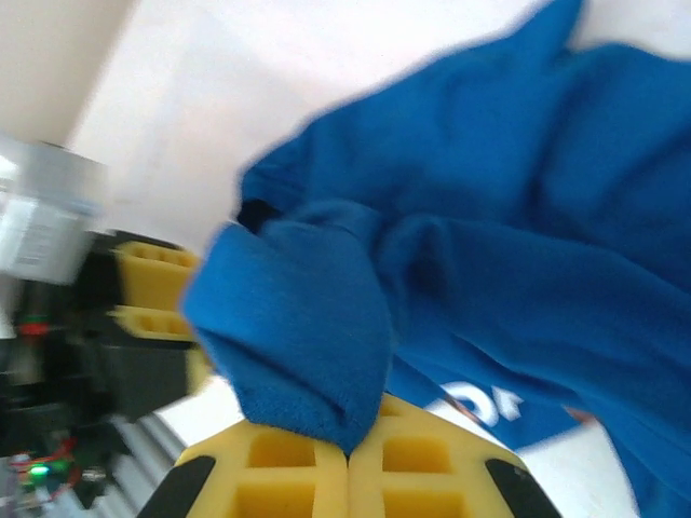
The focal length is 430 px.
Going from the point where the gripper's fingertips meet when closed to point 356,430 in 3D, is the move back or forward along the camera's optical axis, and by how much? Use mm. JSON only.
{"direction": "back", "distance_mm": 24}

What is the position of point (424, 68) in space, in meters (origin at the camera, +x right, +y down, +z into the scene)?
(0.053, -0.124, 0.274)

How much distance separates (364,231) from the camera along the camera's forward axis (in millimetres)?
183

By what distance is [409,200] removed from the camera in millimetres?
238

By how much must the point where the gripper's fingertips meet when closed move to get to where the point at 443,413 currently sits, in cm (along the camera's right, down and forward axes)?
(5.7, 5.6, 15.2)

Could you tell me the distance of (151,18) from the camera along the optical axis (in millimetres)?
526

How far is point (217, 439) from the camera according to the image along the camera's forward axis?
0.225 ft

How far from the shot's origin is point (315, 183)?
0.30 metres

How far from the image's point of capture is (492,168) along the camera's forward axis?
20.9cm

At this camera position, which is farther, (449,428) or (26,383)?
(26,383)

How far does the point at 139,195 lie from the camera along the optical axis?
453 mm

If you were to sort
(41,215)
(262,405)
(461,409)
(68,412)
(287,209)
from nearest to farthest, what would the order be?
(262,405), (41,215), (68,412), (461,409), (287,209)

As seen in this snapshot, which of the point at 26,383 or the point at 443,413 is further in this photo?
the point at 443,413

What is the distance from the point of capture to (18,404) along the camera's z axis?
18.0 cm

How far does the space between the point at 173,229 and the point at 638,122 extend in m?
0.38

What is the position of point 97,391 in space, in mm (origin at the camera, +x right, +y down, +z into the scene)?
(-118, 64, 203)

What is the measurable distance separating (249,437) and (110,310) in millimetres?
159

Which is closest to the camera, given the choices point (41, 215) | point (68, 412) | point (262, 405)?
point (262, 405)

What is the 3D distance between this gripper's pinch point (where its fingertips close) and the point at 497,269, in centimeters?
12.1

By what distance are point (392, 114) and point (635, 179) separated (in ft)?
0.46

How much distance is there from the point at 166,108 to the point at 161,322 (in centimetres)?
34.2

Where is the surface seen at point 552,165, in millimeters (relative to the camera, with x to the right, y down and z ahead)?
(102, -46, 207)

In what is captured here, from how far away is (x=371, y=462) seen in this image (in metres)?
0.06

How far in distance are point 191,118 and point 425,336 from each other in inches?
14.14

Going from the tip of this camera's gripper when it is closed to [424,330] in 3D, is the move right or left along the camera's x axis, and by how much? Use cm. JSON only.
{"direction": "right", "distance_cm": 3.7}

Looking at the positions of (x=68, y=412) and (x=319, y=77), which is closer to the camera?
(x=68, y=412)

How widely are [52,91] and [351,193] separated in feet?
1.78
